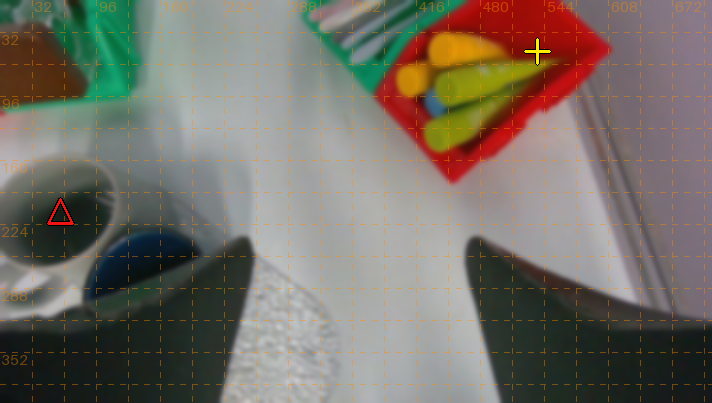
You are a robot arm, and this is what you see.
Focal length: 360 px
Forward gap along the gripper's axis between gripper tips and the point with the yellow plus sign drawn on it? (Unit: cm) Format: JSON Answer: {"answer_cm": 26.2}
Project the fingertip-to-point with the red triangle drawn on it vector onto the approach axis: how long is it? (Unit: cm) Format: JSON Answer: {"answer_cm": 11.4}
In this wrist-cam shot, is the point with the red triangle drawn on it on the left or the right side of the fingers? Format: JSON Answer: {"answer": "left"}
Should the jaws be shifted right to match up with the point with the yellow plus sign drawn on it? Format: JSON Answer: {"answer": true}
